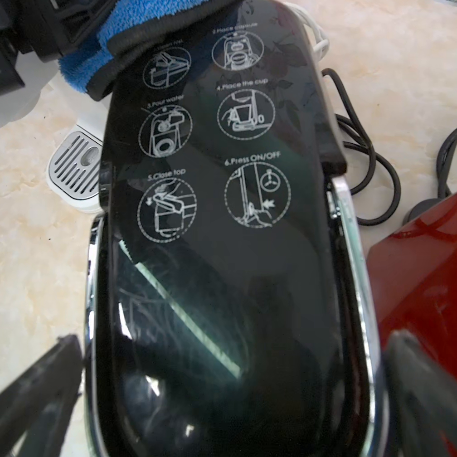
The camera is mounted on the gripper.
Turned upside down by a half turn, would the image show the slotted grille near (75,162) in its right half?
yes

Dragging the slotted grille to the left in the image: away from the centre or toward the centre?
away from the centre

